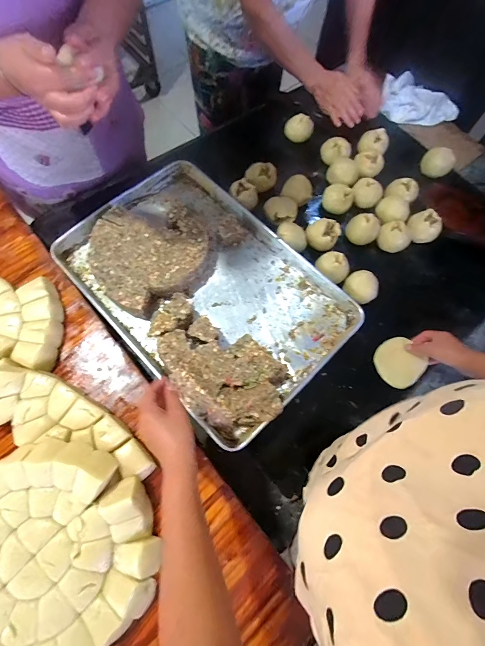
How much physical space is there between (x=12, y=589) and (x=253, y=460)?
1.335ft

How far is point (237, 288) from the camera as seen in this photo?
0.74 meters

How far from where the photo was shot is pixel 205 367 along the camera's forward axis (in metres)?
0.61

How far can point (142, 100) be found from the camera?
1.98 meters

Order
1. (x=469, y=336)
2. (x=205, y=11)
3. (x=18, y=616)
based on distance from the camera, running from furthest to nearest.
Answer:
(x=205, y=11) → (x=469, y=336) → (x=18, y=616)

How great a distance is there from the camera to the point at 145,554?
49.6 centimetres

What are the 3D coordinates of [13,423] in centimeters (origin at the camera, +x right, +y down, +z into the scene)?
(-39.5, 17.4, 55.3)

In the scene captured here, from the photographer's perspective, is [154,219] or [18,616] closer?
[18,616]

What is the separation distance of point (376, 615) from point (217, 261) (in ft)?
2.19

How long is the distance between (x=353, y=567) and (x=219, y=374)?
413mm

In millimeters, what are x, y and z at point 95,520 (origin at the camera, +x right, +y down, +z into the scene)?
(-232, 311, 503)

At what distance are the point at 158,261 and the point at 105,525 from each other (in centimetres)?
49.6

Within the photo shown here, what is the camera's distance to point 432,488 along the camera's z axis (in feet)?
0.81

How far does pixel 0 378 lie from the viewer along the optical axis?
550 millimetres

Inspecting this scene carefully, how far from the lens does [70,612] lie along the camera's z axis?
0.46 m

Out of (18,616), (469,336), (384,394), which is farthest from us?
(469,336)

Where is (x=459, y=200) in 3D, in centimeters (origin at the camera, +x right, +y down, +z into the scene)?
(58.5, -33.0, 86.1)

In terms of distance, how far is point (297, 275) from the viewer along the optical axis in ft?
2.46

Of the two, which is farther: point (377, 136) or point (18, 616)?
point (377, 136)

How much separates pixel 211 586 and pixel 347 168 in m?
0.87

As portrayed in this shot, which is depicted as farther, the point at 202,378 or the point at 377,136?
the point at 377,136

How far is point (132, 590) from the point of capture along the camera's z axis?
1.547ft

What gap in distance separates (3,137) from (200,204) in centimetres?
42.3
